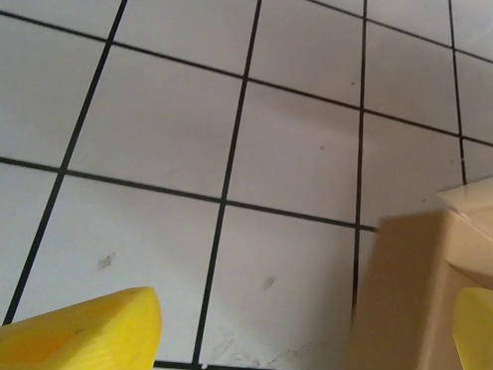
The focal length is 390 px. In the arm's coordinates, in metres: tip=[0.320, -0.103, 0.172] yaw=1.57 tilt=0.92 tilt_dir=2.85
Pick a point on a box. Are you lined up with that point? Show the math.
Box: at (421, 321)
Where the gripper would land if lowered straight down: (208, 321)
Gap right in the image ≈ 0.080 m
Gap up in the image ≈ -0.002 m
Image right, in the arm's axes = (cos(yaw), sin(yaw)) = (cos(1.57), sin(1.57)) = (0.001, 1.000)
Image up, in the arm's axes = (-sin(yaw), cos(yaw)) = (-1.000, 0.001)
Move = gap right × image right + gap up × image up = 0.080 × (0.001, 1.000) + (-0.002) × (-1.000, 0.001) = (0.002, 0.080) m
Target = tip + move = (0.320, -0.103) + (0.002, 0.080) = (0.322, -0.023) m
Length of the move = √(0.002² + 0.080²) = 0.080 m
Lined up (within 0.02 m)? 0.080 ≥ 0.02, so no
